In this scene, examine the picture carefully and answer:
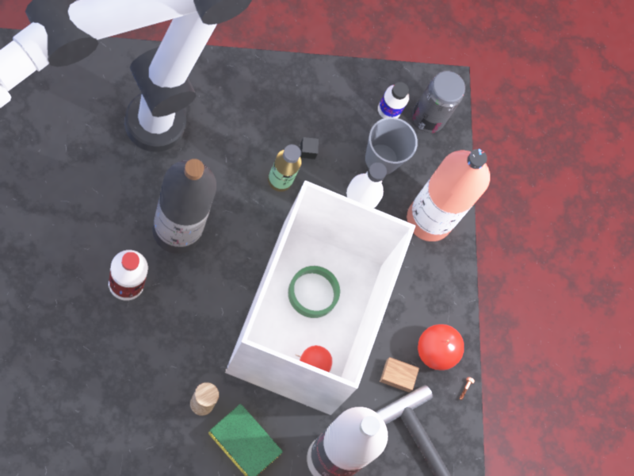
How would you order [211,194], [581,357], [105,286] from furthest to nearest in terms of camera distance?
1. [581,357]
2. [105,286]
3. [211,194]

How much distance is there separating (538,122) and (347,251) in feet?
3.931

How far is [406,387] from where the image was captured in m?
2.472

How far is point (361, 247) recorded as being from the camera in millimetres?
2509

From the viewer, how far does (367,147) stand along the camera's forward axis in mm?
2575

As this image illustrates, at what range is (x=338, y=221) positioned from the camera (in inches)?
96.10

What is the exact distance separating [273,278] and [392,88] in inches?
16.31

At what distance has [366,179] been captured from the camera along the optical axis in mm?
2388

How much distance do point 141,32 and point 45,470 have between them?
4.722ft

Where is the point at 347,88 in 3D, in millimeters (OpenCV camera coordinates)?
(58, -284, 2660)

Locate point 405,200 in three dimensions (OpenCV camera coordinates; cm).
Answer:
(16.5, -7.0, 261.0)

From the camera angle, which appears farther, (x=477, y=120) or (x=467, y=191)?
(x=477, y=120)

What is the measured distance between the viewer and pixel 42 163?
250.2cm

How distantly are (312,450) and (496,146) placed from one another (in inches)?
54.61

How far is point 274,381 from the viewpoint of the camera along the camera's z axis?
2387 mm

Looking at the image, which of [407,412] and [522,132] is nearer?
[407,412]

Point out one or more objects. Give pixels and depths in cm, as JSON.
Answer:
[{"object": "bottle", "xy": [127, 274], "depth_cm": 235.0}]

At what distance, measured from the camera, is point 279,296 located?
8.210 feet
